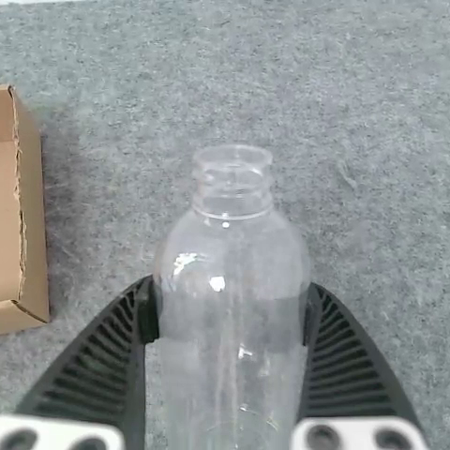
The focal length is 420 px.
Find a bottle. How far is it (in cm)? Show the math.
Pixel: (232, 272)
Endpoints: (157, 297), (306, 297)
Size in pixels = 306 - 157 = 149 px
Physical size ~ 4.5 cm
Depth = focal length * physical size / size in pixels = 420 * 4.5 / 149 = 12.7 cm
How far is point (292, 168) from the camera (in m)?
0.316
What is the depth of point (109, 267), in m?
0.286
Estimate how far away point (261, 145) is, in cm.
32.5
